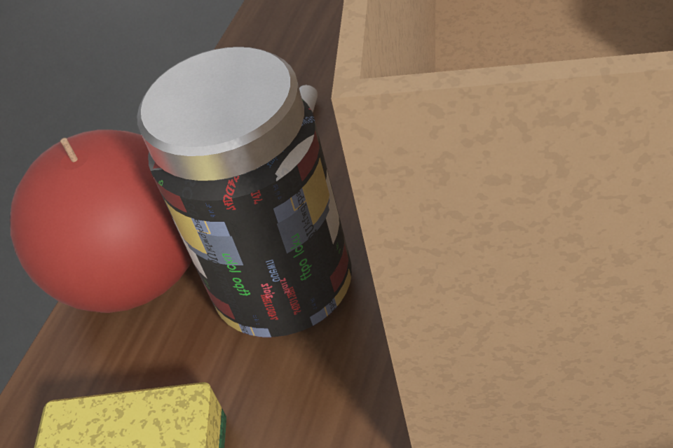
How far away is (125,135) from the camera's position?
13.36 inches

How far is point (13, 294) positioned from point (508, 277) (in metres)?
1.586

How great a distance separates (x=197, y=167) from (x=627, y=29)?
26.3 centimetres

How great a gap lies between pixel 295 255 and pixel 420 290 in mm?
101

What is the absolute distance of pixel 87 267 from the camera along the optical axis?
12.47 inches

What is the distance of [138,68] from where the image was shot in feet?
6.820

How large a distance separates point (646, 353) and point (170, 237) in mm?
184

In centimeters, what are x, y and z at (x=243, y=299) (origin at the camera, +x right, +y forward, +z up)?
(-3.5, 31.5, -2.9)

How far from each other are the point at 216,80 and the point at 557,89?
153 millimetres

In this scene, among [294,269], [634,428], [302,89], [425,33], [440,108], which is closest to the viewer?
[440,108]

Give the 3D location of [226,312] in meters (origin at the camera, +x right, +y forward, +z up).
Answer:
(-0.043, 0.330, -0.035)

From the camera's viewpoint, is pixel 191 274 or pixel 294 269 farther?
pixel 191 274

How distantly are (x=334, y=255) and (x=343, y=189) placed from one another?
0.073 meters

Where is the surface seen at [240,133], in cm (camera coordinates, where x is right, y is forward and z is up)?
(-3.0, 26.4, 2.9)

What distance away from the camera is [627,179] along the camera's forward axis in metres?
0.174

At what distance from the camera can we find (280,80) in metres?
0.279

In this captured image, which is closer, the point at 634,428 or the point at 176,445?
the point at 634,428

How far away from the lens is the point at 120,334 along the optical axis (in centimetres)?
35.4

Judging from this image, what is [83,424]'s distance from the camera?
298 millimetres

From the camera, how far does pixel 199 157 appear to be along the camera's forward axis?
0.264 meters

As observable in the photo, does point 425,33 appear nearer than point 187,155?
No

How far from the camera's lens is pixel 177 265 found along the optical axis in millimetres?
337

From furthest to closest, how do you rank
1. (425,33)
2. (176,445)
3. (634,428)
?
(425,33) → (176,445) → (634,428)
